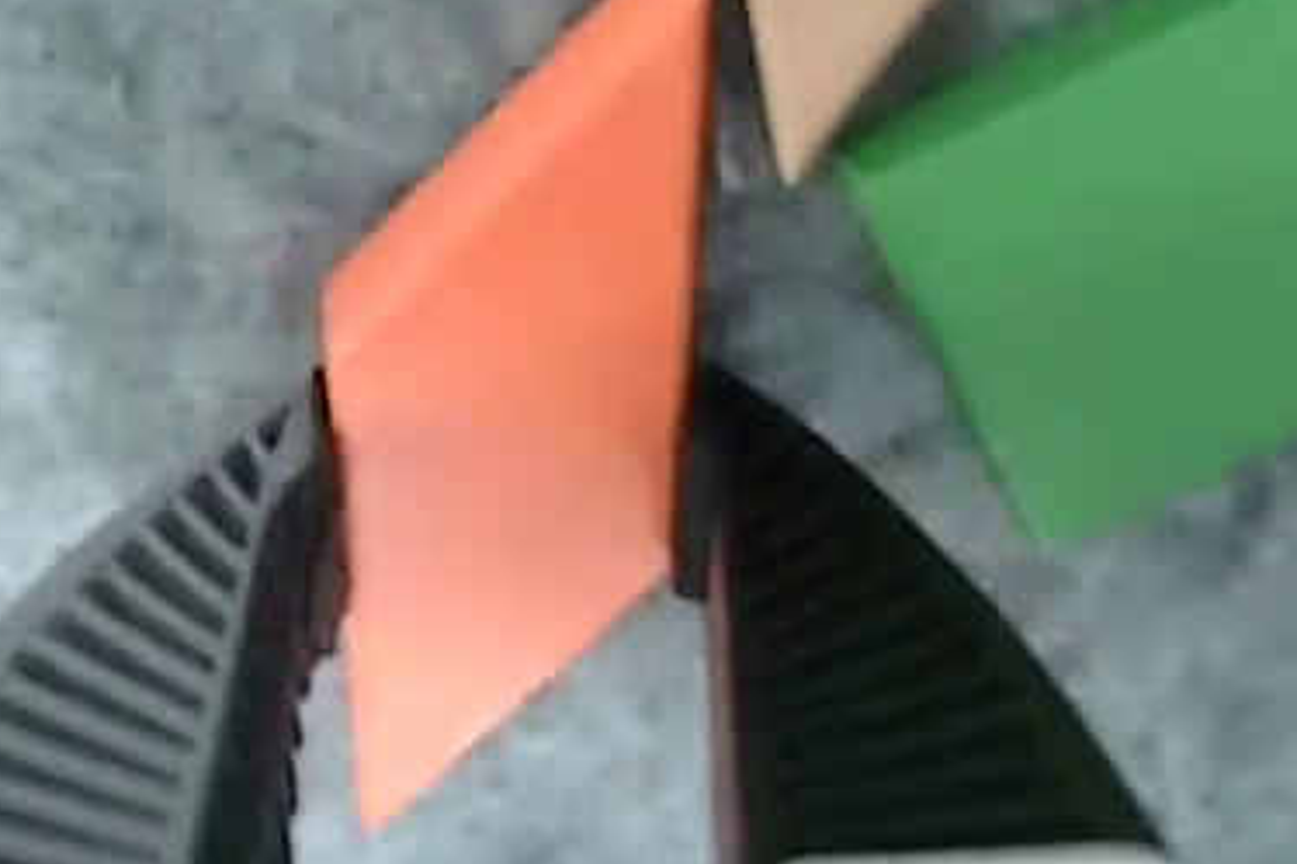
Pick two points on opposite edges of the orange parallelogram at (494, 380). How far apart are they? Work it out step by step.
Physical size ≈ 2.5 cm
Endpoints: (324, 366), (683, 397)
Size in pixels = √((683 - 324)² + (397 - 366)²) = 360 px
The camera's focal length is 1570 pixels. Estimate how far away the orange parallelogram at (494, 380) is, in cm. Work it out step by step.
Distance from the camera = focal length × physical size / size in pixels = 1570 × 2.5 / 360 = 10.9 cm
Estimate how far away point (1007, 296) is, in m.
0.105
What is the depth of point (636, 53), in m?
0.098
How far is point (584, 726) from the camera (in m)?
0.136
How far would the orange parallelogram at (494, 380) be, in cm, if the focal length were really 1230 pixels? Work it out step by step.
Distance from the camera = focal length × physical size / size in pixels = 1230 × 2.5 / 360 = 8.5 cm
